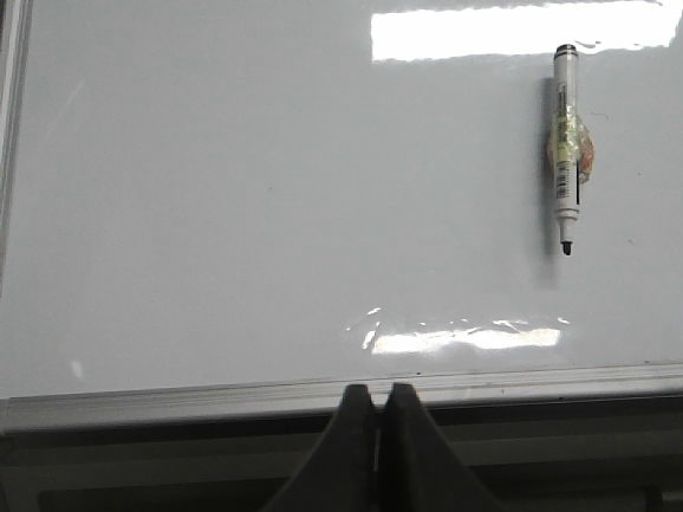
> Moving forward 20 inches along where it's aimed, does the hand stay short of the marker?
no
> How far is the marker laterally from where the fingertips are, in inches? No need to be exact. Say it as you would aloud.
five inches right
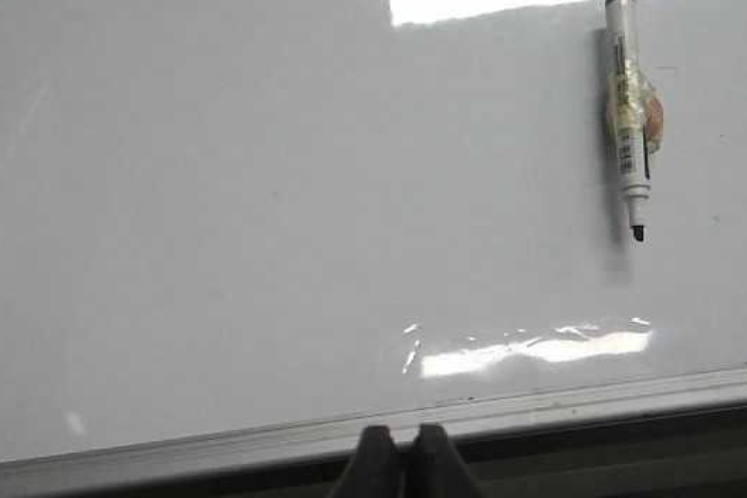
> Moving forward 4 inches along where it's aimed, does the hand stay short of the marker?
yes
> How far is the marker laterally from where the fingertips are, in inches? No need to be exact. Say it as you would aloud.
five inches right
